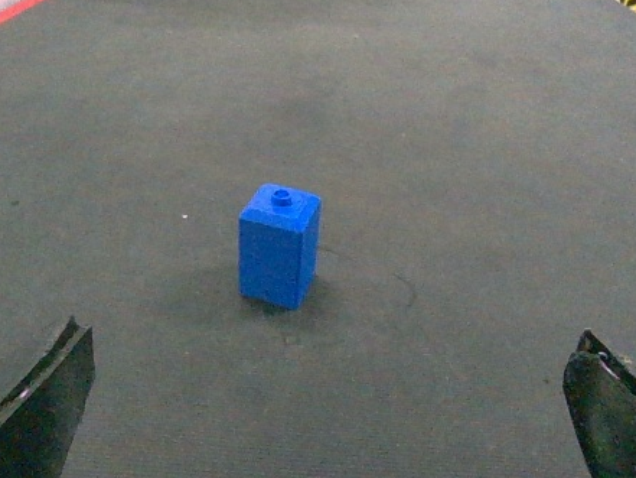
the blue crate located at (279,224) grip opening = 5.4 cm
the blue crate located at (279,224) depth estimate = 36.8 cm
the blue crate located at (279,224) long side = 8.1 cm
